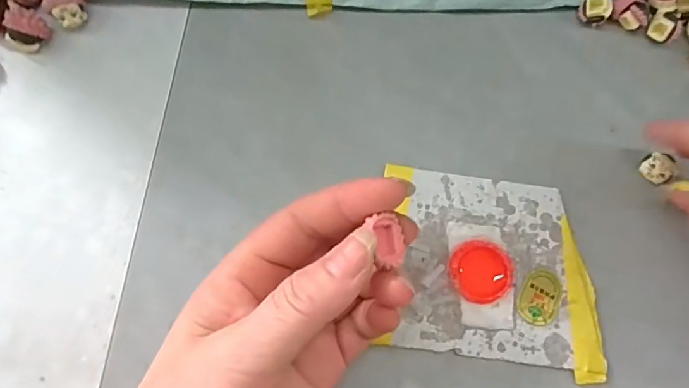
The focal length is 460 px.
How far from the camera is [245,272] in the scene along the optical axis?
0.573ft

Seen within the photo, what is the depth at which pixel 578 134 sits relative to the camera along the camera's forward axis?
10.00 inches

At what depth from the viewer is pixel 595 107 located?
259 mm

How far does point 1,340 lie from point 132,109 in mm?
127

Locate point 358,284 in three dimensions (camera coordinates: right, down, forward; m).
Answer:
(0.005, 0.031, 0.159)

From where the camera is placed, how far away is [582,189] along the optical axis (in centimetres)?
24.9

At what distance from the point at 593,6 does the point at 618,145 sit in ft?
0.281

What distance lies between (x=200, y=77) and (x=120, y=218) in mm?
88

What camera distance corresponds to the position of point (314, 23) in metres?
0.270

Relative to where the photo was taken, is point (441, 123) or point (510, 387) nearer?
point (510, 387)

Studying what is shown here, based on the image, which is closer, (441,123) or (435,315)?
(435,315)

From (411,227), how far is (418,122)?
0.303ft

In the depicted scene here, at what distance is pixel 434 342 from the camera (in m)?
0.218

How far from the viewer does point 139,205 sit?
23.6cm

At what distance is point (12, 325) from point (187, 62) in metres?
0.157

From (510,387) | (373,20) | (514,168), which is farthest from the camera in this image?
(373,20)

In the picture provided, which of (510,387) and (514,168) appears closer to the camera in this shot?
(510,387)

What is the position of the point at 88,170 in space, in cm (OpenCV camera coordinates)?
(-13.3, -1.2, 24.0)

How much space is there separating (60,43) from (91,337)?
16.4 cm

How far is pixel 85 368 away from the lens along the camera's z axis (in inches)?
8.35

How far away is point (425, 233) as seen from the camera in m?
0.233

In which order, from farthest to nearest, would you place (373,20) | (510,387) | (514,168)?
(373,20) > (514,168) > (510,387)

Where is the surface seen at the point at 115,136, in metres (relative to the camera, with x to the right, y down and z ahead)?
(-0.122, -0.031, 0.247)
